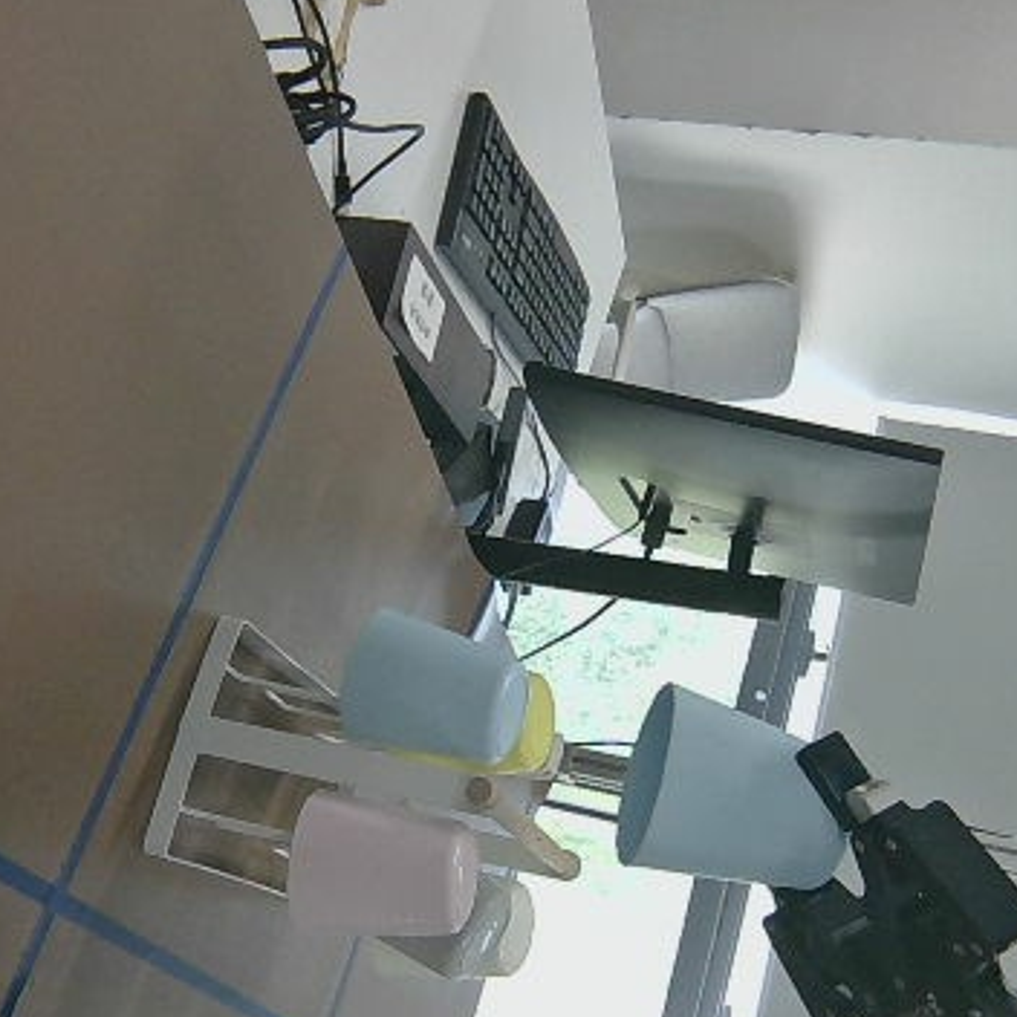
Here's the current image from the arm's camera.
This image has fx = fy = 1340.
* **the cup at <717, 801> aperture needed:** 3 in
